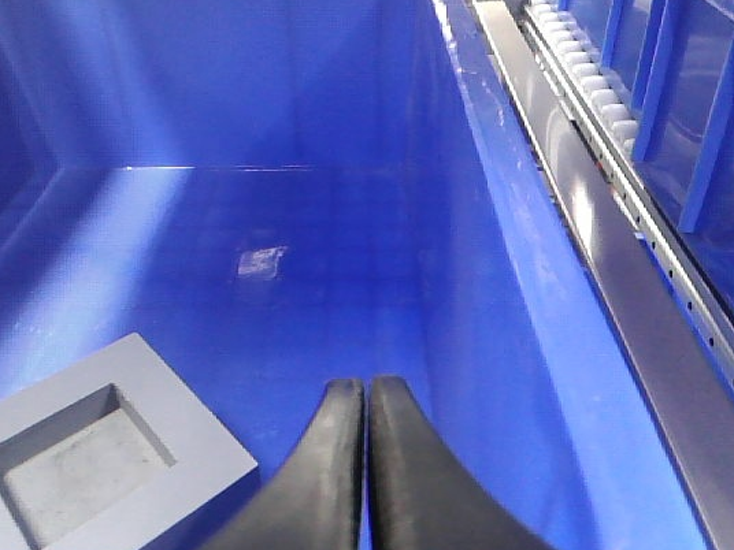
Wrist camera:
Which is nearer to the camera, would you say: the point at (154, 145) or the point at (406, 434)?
point at (406, 434)

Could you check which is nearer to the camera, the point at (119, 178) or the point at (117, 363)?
point at (117, 363)

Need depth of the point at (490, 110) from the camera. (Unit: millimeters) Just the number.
259

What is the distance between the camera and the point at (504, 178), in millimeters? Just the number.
217

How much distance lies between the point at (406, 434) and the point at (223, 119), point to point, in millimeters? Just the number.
491

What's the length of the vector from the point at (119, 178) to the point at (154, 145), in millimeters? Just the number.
39

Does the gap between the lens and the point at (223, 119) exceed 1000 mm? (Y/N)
N

